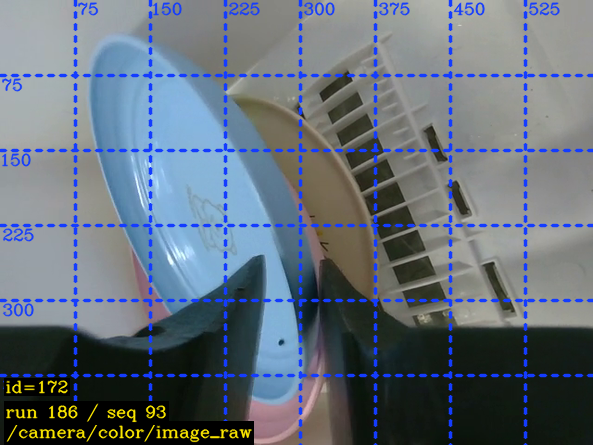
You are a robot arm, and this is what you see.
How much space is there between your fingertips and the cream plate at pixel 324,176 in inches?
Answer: 2.9 inches
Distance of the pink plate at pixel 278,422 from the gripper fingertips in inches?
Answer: 4.4 inches
